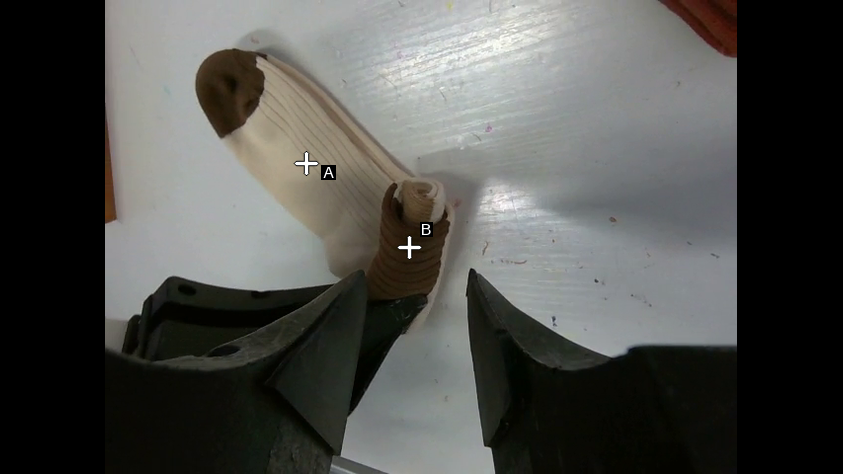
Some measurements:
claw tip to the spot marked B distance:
39 millimeters
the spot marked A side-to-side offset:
Left: 68 millimeters
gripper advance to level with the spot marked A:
98 millimeters
